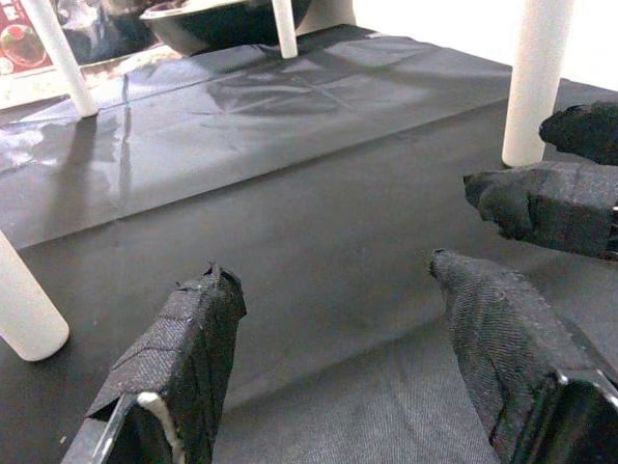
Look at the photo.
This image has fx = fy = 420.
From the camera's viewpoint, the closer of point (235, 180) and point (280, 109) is point (235, 180).
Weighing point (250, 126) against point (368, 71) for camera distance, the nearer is point (250, 126).
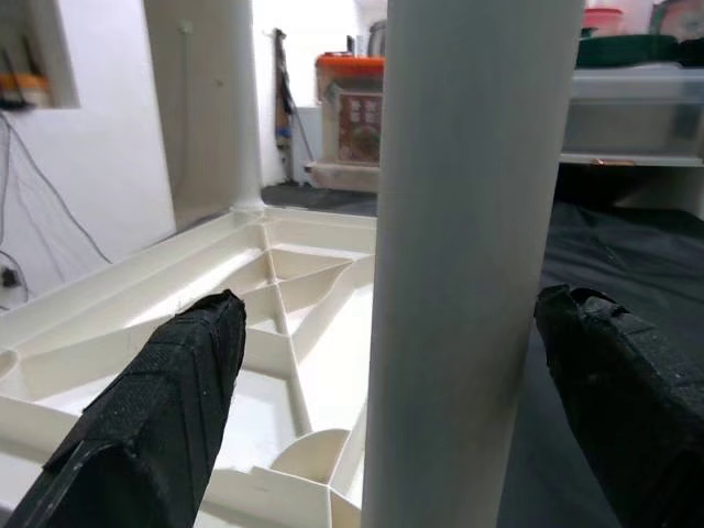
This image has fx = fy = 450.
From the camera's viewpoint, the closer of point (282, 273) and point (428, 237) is point (428, 237).
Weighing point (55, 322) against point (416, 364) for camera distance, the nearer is point (416, 364).
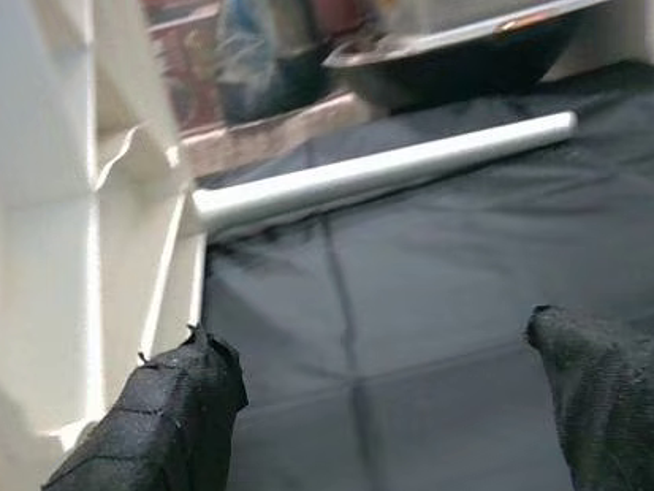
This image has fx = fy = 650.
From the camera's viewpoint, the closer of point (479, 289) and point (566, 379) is point (566, 379).
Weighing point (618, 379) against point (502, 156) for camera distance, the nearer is point (618, 379).
